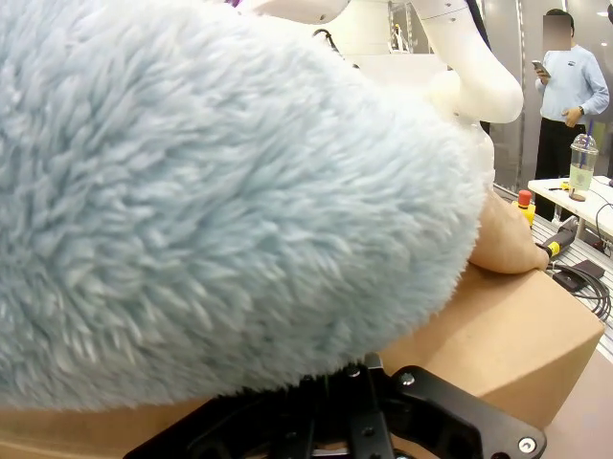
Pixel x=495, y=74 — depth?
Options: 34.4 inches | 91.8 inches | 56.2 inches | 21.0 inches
21.0 inches
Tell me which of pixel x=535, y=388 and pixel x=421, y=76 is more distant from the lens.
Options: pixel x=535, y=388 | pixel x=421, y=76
pixel x=421, y=76
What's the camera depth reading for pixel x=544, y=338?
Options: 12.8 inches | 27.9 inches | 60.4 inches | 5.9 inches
5.9 inches
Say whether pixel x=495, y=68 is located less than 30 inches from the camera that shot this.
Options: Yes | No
Yes
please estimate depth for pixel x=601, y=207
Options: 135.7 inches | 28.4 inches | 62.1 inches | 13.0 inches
28.4 inches
